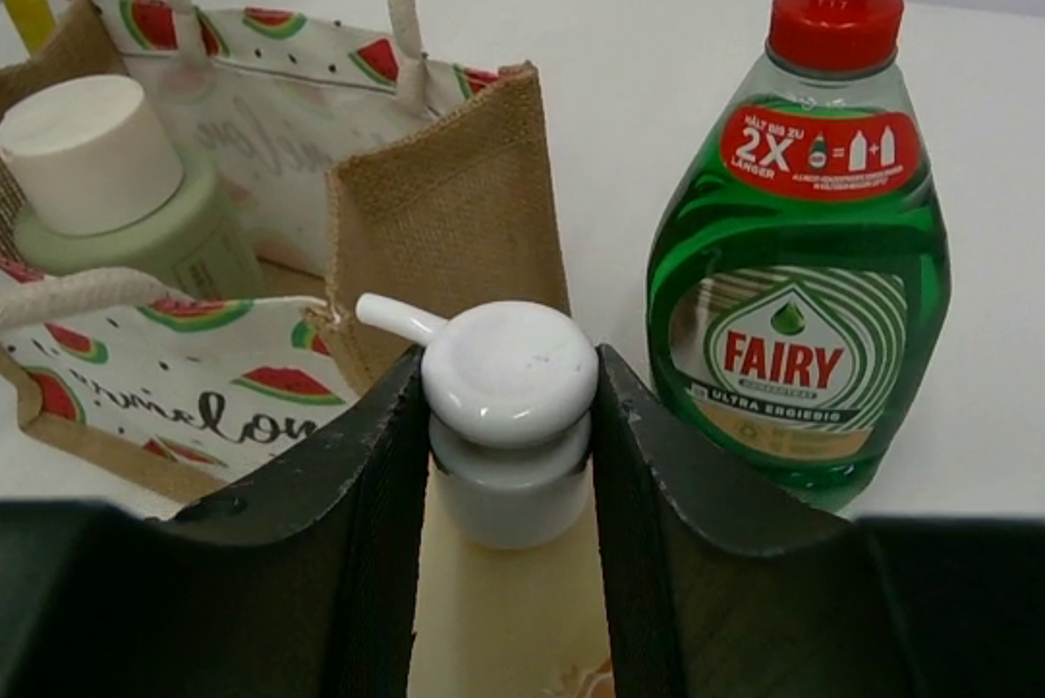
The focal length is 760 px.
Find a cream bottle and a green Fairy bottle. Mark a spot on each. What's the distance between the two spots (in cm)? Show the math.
Cream bottle: at (508, 366), depth ≈ 12.9 cm
Green Fairy bottle: at (802, 269), depth ≈ 20.8 cm
Gap in the image plane ≈ 8.0 cm
Depth gap = 20.8 - 12.9 = 7.9 cm
Distance = √(gap in the image plane² + depth gap²) = √(8.0² + 7.9²) = 11.2 cm
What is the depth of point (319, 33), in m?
0.28
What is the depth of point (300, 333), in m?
0.19
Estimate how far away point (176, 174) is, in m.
0.26
